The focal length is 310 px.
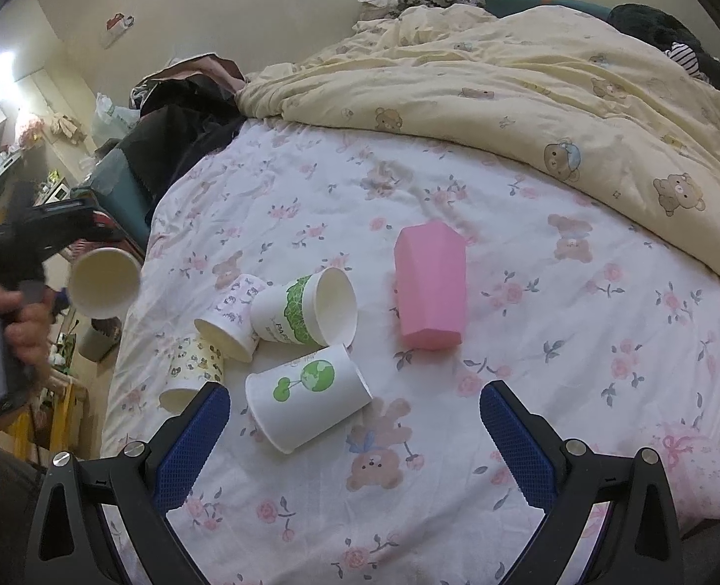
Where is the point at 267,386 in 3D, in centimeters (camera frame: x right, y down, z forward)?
(-6.6, 6.6, 20.2)

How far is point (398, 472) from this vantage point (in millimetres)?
191

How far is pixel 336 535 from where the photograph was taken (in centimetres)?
16.8

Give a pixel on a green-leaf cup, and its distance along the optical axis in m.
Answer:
(307, 310), 0.231 m

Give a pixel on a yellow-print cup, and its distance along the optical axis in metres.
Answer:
(193, 372), 0.236 metres

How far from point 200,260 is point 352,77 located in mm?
449

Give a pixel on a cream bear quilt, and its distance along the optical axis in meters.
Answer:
(540,92), 0.341 meters

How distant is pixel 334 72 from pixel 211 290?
59.1 centimetres

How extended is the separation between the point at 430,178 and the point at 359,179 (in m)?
0.11

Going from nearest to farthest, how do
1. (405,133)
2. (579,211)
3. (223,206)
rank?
(579,211) < (405,133) < (223,206)

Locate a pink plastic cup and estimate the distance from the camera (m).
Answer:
(431, 290), 0.226 m

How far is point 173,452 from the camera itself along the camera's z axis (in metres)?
0.07

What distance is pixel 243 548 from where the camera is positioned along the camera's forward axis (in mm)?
172

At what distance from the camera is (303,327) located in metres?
0.24

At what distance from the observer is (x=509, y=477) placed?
16.0 cm

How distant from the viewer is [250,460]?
0.23m

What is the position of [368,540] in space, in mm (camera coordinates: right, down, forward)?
(7, 165, 154)

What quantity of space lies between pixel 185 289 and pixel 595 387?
1.607ft

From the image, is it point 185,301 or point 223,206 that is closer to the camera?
point 185,301

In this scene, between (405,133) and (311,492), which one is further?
(405,133)

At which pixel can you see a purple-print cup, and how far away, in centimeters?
(231, 317), 25.9 centimeters

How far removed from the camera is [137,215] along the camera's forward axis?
51.6 cm
